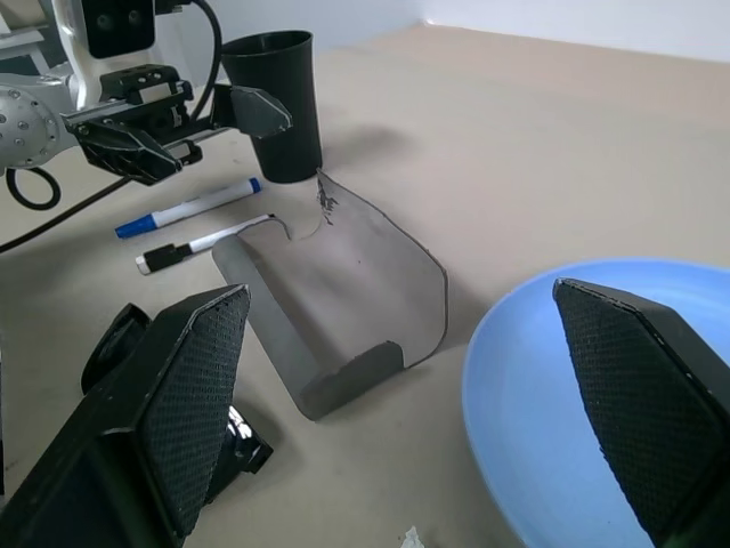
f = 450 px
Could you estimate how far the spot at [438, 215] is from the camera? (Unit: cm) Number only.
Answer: 35.9
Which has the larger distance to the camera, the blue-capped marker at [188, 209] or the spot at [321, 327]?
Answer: blue-capped marker at [188, 209]
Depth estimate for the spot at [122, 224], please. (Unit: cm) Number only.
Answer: 40.8
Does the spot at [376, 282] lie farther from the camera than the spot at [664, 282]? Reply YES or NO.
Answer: YES
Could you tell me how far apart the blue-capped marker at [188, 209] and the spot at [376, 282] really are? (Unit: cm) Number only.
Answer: 20.3
